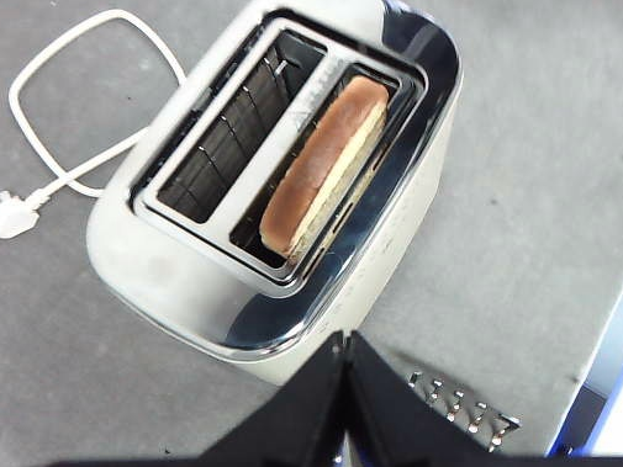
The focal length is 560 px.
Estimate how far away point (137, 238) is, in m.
0.320
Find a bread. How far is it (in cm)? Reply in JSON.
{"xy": [325, 166], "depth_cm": 27.6}
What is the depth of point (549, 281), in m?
0.482
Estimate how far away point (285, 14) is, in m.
0.368
